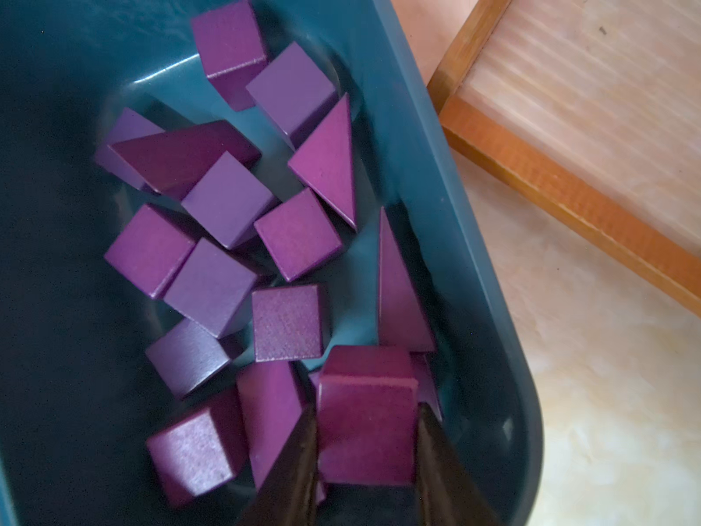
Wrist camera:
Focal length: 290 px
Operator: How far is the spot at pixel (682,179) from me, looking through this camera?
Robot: Looks like 0.154 metres.
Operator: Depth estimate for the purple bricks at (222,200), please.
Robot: 0.133 metres from the camera.
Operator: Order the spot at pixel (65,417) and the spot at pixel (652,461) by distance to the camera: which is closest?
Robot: The spot at pixel (65,417).
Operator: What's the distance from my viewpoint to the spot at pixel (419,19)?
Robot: The camera is 0.164 metres from the spot at pixel (419,19).
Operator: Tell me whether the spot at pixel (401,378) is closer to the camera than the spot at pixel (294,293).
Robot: yes
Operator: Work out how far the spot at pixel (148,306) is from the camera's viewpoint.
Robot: Around 0.158 metres.
